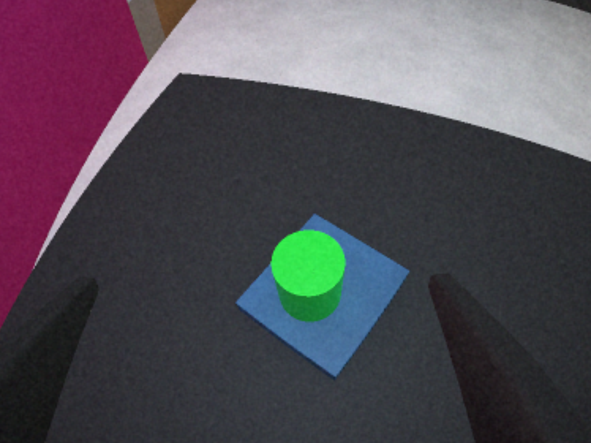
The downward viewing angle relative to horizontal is 57 deg.
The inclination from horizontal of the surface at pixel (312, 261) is 0 deg.
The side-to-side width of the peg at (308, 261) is 40 millimetres.
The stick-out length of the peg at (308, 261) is 45 millimetres.
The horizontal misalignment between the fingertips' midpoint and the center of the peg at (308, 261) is 49 millimetres.
